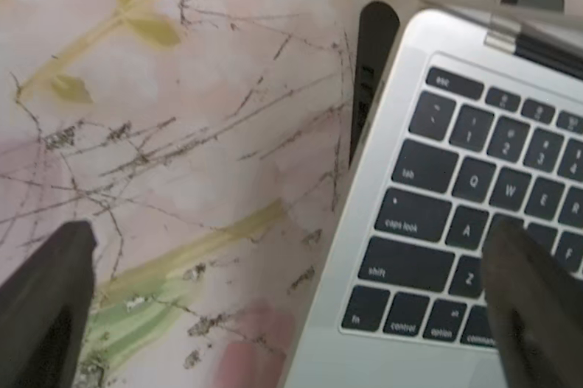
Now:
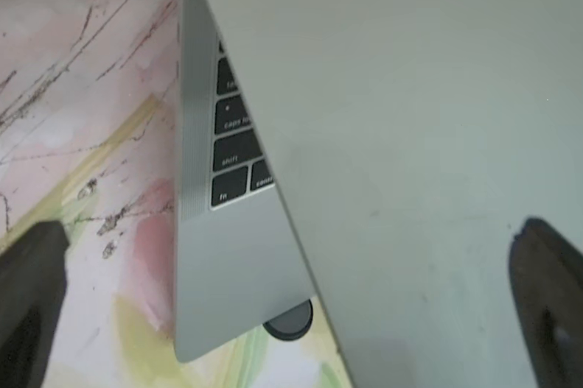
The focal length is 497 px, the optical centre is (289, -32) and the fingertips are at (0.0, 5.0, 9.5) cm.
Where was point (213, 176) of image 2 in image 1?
[354, 285]
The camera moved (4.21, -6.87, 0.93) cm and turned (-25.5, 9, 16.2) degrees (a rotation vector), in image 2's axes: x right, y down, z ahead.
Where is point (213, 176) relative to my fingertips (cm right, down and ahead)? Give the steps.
Same point in image 1: (354, 285)
Lens distortion: small
Without the rotation = (354, 285) rotated by (25.5, -9, -16.2) degrees = (315, 14)
Shift in y = 14 − 176 = -162 px
Pixels from centre = 14 − (-32) = 46 px
Depth = (focal length × move down − pixels from centre × move ahead) ÷ shift = (497 × (-6.87) − 46 × 0.93) ÷ (-162) = (-3414.39 − 42.78) ÷ (-162) = -3457.17 ÷ (-162) = 21.3 cm
Right of the camera ≈ -3.3 cm
Down from the camera ≈ 8.4 cm
Offset = (right, down, depth) − fingertips = (-3.3, 8.4, 21.3) − (0.0, 5.0, 9.5) = (-3.3, 3.4, 11.8) cm
Between the fingers? no
